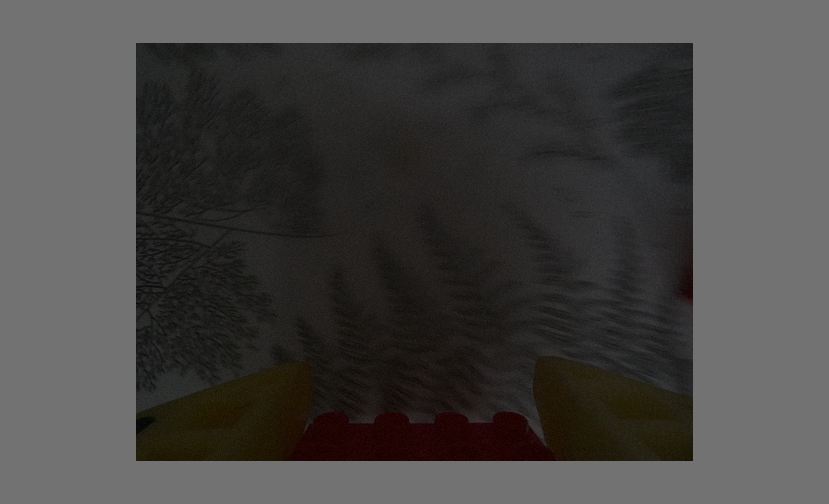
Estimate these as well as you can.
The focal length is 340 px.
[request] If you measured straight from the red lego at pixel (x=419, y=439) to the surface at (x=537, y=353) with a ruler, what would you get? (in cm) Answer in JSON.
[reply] {"result_cm": 5.8}
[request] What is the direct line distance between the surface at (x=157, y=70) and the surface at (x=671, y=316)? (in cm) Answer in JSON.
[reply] {"result_cm": 20.2}
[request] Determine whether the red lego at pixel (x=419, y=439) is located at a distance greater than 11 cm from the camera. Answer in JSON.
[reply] {"result": false}
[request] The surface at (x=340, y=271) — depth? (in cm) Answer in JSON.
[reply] {"result_cm": 11.6}
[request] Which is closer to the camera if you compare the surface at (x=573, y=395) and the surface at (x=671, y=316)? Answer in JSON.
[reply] {"result": "surface at (x=573, y=395)"}
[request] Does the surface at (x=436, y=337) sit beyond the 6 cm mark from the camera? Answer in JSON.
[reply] {"result": true}
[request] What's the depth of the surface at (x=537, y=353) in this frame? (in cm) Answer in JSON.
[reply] {"result_cm": 11.9}
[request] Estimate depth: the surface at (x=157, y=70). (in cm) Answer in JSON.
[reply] {"result_cm": 11.6}
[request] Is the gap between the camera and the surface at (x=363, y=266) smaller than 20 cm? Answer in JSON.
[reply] {"result": true}
